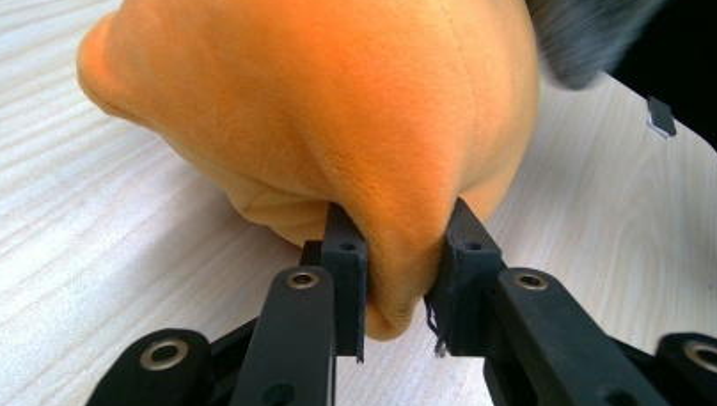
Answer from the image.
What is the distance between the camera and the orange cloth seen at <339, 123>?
The camera is 7.1 centimetres from the orange cloth seen at <339, 123>.
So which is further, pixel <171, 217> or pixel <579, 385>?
Pixel <171, 217> is the farther one.
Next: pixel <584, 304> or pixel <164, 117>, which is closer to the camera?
Should be pixel <164, 117>.
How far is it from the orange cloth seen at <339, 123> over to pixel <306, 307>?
Roughly 3.3 centimetres in a straight line.
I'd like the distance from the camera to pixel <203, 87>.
Somewhere near 7.5 centimetres.
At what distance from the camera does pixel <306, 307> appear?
The depth is 6.3 centimetres.
